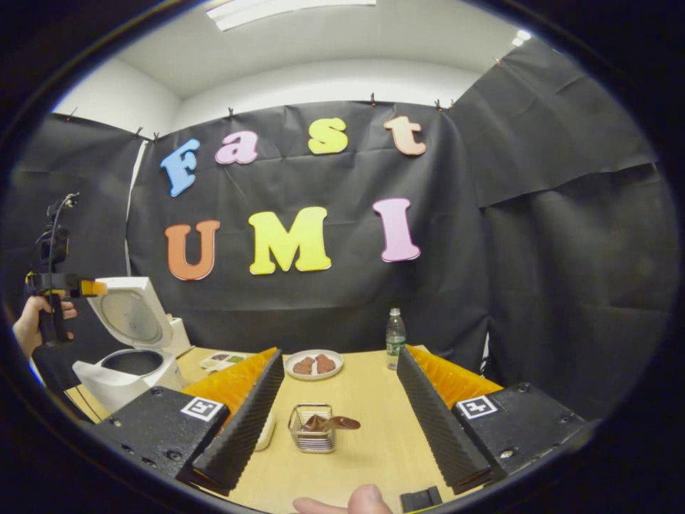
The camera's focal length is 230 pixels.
(1) Work out how far the point at (315,131) is from the camera's viewpoint.
Solution: About 102.5 cm
(2) Determine whether the point at (524,234) or the point at (241,270) is closer to the camera.
Solution: The point at (524,234)
(3) Let me know the depth of the point at (387,395).
Solution: About 50.6 cm
(4) So how far away from us is the point at (197,152) in this picture?
Solution: About 94.9 cm
(5) How far is the point at (474,158) from me, looking through this camera?
Solution: About 92.6 cm
